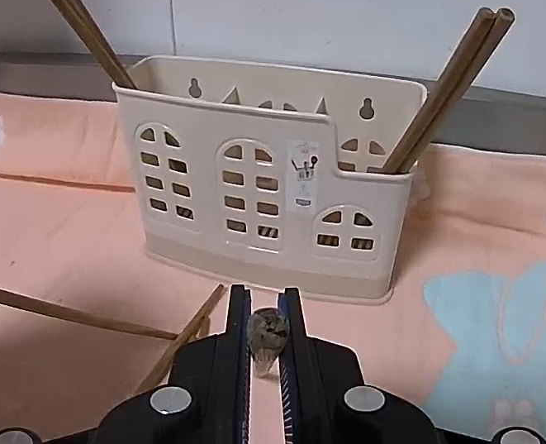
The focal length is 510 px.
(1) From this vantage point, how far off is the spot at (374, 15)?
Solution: 14.3 inches
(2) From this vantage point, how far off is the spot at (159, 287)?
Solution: 14.4 inches
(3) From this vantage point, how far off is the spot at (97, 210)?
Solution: 17.1 inches
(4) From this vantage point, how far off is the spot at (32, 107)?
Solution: 17.8 inches
